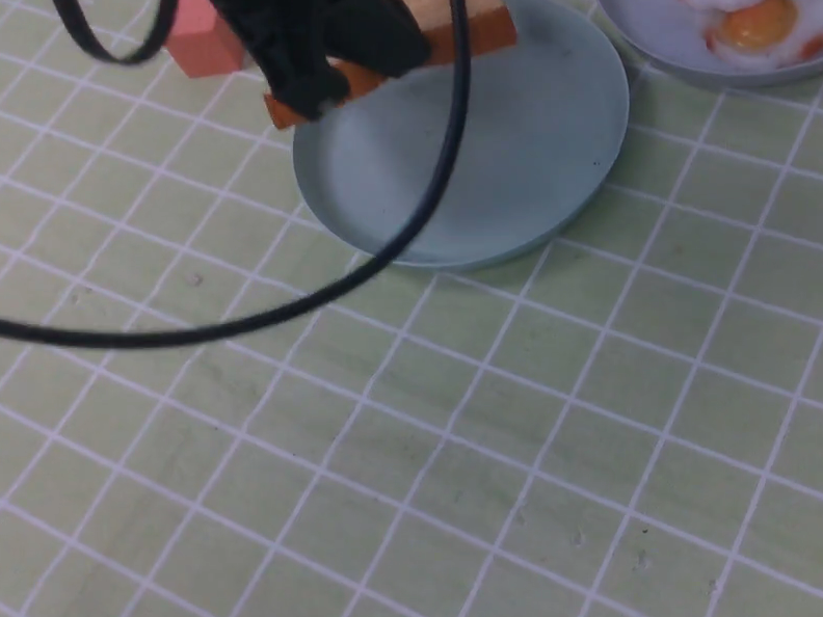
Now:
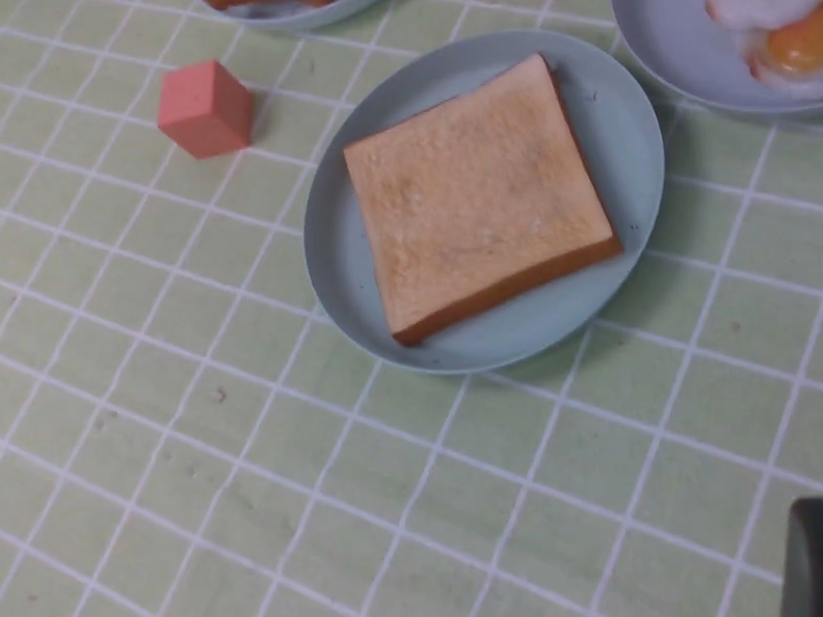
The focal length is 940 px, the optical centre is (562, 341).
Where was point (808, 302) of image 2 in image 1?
[742, 234]
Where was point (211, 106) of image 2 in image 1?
[212, 26]
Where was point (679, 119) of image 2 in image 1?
[642, 80]
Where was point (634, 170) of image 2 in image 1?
[599, 116]
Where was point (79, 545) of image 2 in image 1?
[43, 403]
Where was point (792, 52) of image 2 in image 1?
[744, 31]
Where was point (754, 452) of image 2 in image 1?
[686, 349]
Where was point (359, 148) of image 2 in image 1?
hidden
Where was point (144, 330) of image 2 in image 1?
[125, 220]
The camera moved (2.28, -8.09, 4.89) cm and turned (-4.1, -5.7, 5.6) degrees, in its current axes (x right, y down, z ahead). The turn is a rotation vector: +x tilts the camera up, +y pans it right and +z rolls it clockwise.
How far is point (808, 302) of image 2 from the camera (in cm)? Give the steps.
In image 1: (742, 234)
Lens distortion: small
Without the rotation = (742, 234) rotated by (4.1, 5.7, -5.6) degrees = (829, 139)
Parallax in y = 139 - 302 = -163 px
Pixels from centre = 139 - 341 = -202 px
Depth = (focal length * move down - pixels from centre * move ahead) / parallax = (940 * (-8.09) - (-202) * 4.89) / (-163) = (-7604.6 - (-987.78)) / (-163) = -6616.82 / (-163) = 40.6 cm
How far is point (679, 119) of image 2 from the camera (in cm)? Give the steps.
In image 1: (642, 80)
Lens distortion: small
Without the rotation = (642, 80) rotated by (4.1, 5.7, -5.6) degrees = (710, -9)
Parallax in y = -9 - 119 = -128 px
Pixels from centre = -9 - 341 = -350 px
Depth = (focal length * move down - pixels from centre * move ahead) / parallax = (940 * (-8.09) - (-350) * 4.89) / (-128) = (-7604.6 - (-1711.5)) / (-128) = -5893.1 / (-128) = 46.0 cm
